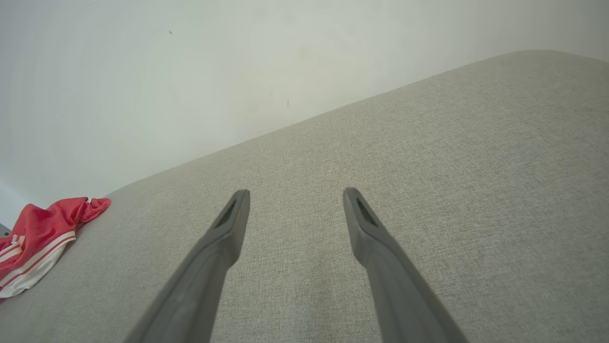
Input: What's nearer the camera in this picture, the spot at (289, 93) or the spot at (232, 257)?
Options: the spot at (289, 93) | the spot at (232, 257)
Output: the spot at (232, 257)
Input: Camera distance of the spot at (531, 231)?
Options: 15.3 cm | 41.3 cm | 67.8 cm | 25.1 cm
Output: 15.3 cm
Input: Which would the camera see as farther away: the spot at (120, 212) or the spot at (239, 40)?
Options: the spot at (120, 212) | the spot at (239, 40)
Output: the spot at (239, 40)
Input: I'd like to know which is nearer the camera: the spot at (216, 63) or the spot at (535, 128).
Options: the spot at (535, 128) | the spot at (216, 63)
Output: the spot at (535, 128)
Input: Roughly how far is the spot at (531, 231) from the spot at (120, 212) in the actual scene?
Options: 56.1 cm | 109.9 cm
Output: 56.1 cm
